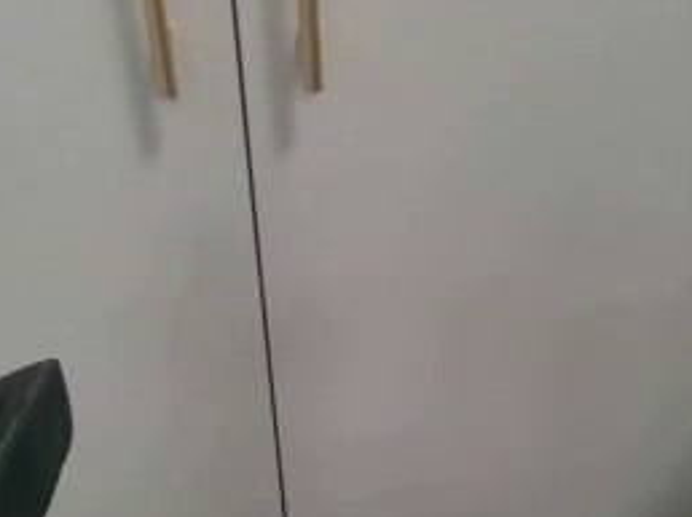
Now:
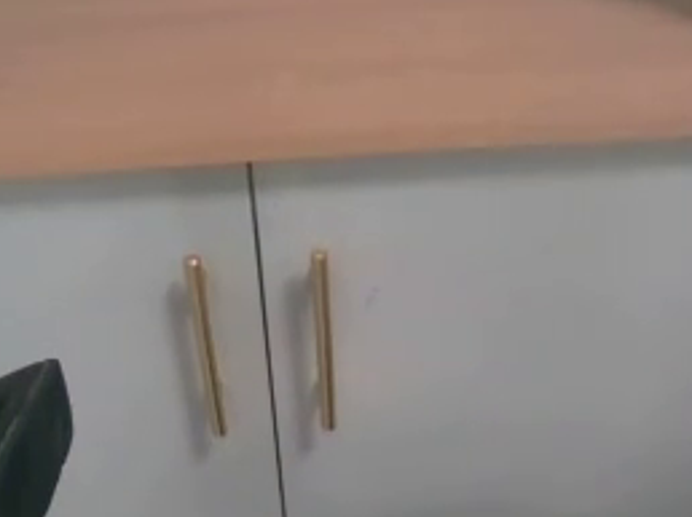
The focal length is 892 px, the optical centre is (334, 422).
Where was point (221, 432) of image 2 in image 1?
[171, 95]
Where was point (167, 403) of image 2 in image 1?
[103, 57]
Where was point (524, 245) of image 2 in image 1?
out of view
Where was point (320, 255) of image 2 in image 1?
out of view
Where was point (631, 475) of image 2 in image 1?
out of view
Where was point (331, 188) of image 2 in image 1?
out of view
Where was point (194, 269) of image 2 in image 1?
out of view
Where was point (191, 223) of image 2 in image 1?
out of view
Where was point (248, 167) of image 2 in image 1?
out of view
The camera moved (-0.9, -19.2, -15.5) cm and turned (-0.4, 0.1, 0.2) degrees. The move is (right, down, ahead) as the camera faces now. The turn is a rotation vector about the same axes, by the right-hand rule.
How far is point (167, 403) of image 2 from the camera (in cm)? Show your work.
Match in image 1: (103, 57)
Lens distortion: small
With the camera's turn undone = (103, 57) rotated by (0.4, -0.1, -0.2) degrees = (99, 50)
Parallax in y = 50 - 403 = -353 px
Pixels from centre = 50 - 422 = -372 px
Depth = (focal length * move down - pixels from centre * move ahead) / parallax = (892 * (-19.2) - (-372) * (-15.5)) / (-353) = (-17126.4 - 5766) / (-353) = -22892.4 / (-353) = 64.9 cm
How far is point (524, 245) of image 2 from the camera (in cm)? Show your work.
Match in image 1: out of view, so can't triangulate
Depth ≈ 58.1 cm
